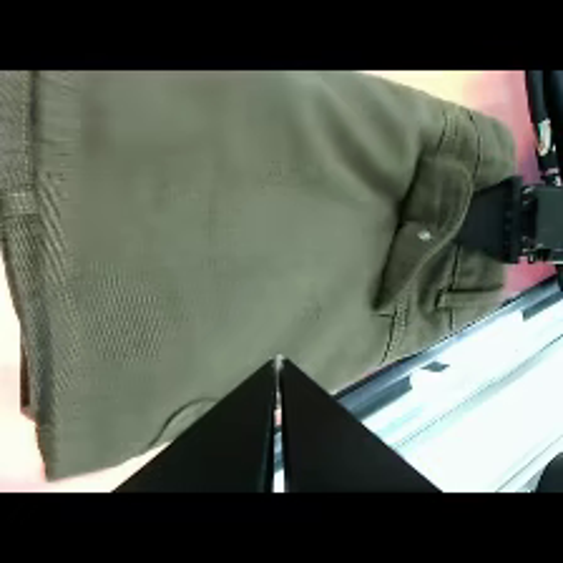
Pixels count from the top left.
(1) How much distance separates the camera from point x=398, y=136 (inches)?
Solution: 16 inches
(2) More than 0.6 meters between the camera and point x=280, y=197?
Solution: no
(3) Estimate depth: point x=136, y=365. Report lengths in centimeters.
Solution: 30 centimeters
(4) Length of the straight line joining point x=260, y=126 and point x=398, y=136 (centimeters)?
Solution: 11 centimeters
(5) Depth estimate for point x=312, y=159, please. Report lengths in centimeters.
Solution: 36 centimeters
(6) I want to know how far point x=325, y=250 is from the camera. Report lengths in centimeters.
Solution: 38 centimeters
